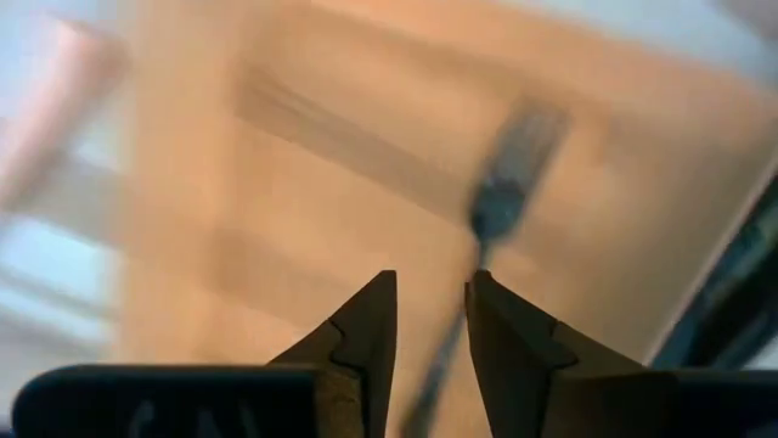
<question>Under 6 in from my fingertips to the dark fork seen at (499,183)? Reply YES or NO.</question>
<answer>YES</answer>
